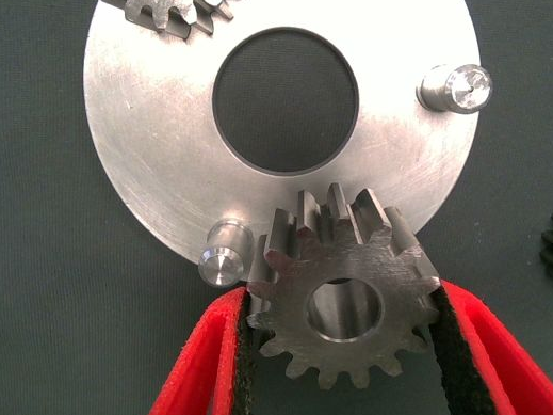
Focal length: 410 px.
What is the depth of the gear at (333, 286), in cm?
8.2
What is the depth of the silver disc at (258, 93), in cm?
14.0
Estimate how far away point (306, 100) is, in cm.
14.7
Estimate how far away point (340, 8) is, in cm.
13.3
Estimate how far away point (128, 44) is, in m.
0.133
